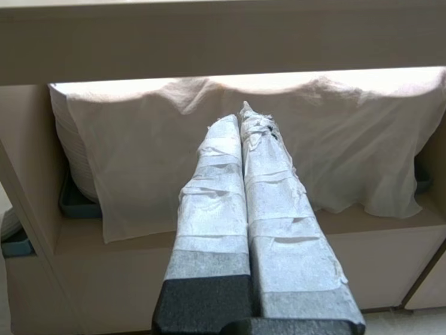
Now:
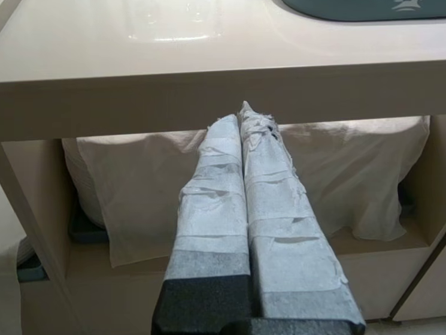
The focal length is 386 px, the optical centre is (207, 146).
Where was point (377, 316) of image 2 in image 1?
[388, 304]
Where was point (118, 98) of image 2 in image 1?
[108, 33]
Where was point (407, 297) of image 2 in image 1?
[421, 282]
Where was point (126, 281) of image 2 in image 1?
[120, 259]
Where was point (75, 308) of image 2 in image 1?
[66, 289]
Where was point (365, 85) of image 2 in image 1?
[388, 23]
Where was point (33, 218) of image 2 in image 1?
[17, 182]
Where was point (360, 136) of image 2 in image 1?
[374, 100]
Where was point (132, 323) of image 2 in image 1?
[126, 307]
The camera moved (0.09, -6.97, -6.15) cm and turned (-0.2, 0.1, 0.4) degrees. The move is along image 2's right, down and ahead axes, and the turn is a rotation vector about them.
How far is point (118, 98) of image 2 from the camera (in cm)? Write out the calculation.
Same point in image 1: (108, 33)
Lens distortion: small
Corrected for the turn = (108, 33) rotated by (0.2, -0.1, -0.4) degrees = (106, 32)
Parallax in y = 32 - 98 = -66 px
Pixels from centre = 32 - 146 = -114 px
Depth = (focal length · move down - pixels from centre · move ahead) / parallax = (386 · (-6.97) - (-114) · (-6.15)) / (-66) = (-2690.42 - 701.1) / (-66) = -3391.52 / (-66) = 51.4 cm
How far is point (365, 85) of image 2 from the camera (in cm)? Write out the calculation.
Same point in image 1: (388, 23)
Lens distortion: small
Corrected for the turn = (388, 23) rotated by (0.2, -0.1, -0.4) degrees = (387, 20)
Parallax in y = 20 - 85 = -65 px
Pixels from centre = 20 - 146 = -126 px
Depth = (focal length · move down - pixels from centre · move ahead) / parallax = (386 · (-6.97) - (-126) · (-6.15)) / (-65) = (-2690.42 - 774.9) / (-65) = -3465.32 / (-65) = 53.3 cm
